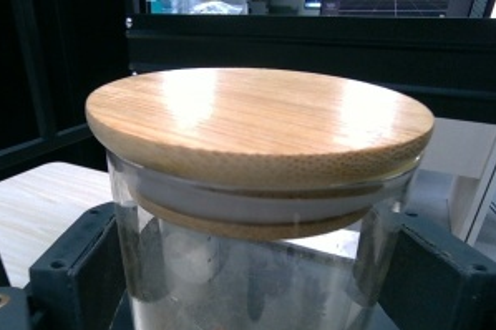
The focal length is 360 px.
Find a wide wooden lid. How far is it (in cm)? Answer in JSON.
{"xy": [254, 128], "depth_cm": 5.0}
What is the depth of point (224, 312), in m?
0.06
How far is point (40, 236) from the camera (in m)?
0.41
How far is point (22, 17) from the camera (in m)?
0.25
